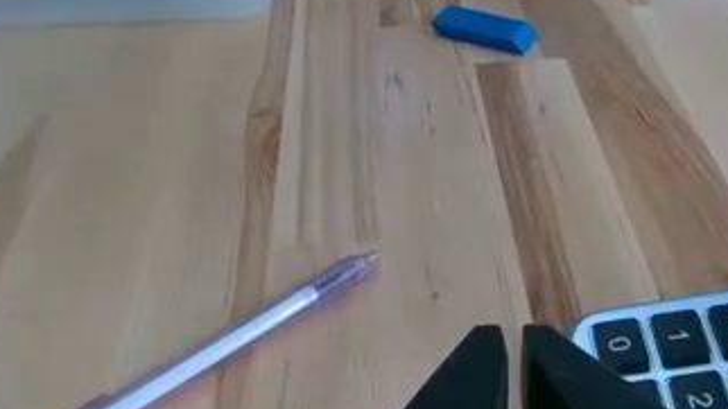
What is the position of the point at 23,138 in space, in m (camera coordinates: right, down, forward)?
(-0.141, -0.027, 0.325)

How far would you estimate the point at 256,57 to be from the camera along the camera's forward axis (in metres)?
0.362

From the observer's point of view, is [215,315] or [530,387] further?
[215,315]

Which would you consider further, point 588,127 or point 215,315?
point 588,127

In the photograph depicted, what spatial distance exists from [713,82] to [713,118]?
2.9cm

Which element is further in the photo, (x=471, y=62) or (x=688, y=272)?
(x=471, y=62)

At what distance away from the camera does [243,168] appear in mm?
300

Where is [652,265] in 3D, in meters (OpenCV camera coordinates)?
(0.100, 0.021, 0.243)

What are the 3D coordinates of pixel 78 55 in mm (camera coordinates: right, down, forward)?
(-137, -72, 375)

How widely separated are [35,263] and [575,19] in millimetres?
272

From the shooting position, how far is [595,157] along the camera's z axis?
288mm

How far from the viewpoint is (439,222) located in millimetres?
268

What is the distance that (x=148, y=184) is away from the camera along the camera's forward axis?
29.7cm

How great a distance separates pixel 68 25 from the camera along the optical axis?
39.8cm

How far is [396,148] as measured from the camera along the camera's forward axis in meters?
0.303

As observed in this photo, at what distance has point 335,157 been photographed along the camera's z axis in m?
0.301

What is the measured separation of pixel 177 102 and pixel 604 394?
0.952ft

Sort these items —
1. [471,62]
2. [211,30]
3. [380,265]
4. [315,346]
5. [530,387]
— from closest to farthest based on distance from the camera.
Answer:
[530,387]
[315,346]
[380,265]
[471,62]
[211,30]

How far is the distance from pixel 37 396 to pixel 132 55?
0.640 feet

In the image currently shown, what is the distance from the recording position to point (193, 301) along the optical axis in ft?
0.819

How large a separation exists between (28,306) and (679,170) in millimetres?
241

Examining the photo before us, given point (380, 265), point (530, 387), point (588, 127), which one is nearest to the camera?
point (530, 387)

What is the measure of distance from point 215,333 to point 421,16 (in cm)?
21.5
